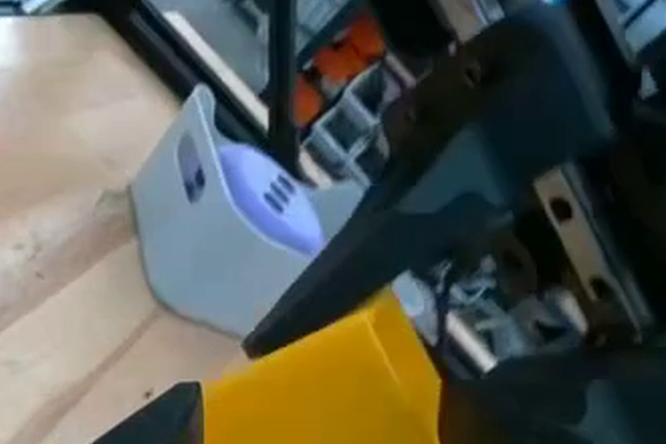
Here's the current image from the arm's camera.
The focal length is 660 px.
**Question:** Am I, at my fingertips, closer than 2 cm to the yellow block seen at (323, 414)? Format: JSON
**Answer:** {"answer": true}

